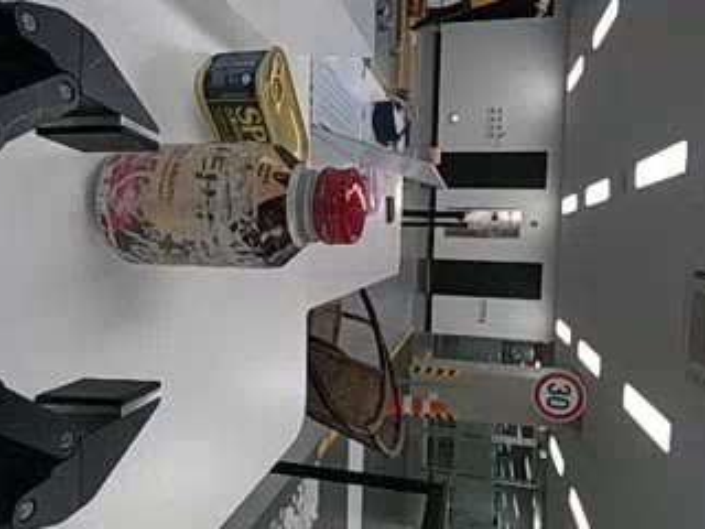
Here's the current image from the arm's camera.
Confirm or deny: the bottle is wider than 4 centimetres. (yes/no)
yes
Tell me how far into the scene the bottle sits, measured from the camera. (Unit: cm) Tell me briefly.
Looking through the camera, the bottle is about 22.1 centimetres away.
What's the span of the bottle along its longest direction? (Unit: cm) Tell me briefly.
The maximum extent of the bottle is roughly 13.4 centimetres.
